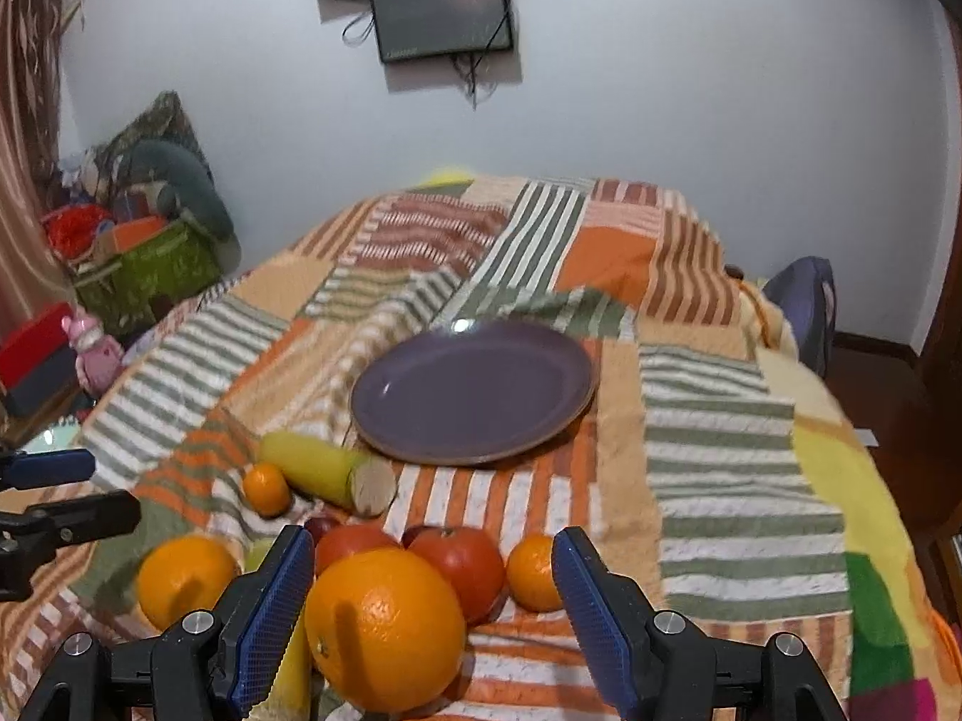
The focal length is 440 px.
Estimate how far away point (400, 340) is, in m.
0.44
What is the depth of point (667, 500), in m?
0.22
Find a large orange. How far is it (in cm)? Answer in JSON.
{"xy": [385, 628], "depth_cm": 13.9}
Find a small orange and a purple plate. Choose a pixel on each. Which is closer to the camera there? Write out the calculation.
Small orange: at (532, 560), depth ≈ 19.4 cm
Purple plate: at (468, 394), depth ≈ 34.6 cm
Comparison: 19.4 < 34.6
Closer: small orange
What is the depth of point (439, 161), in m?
1.23
